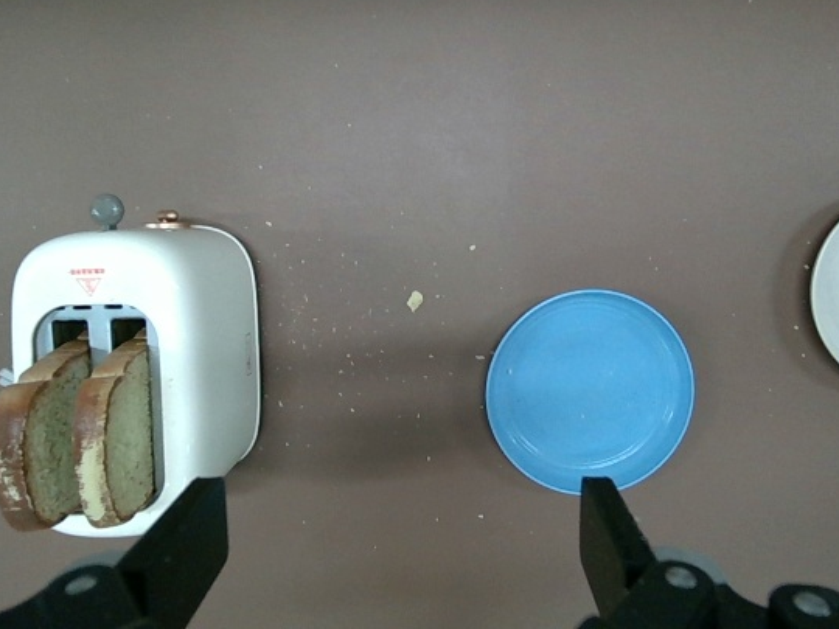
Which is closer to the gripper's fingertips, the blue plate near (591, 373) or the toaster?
the toaster
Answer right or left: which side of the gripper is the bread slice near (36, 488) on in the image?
left
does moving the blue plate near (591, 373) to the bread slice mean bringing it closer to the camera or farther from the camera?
closer
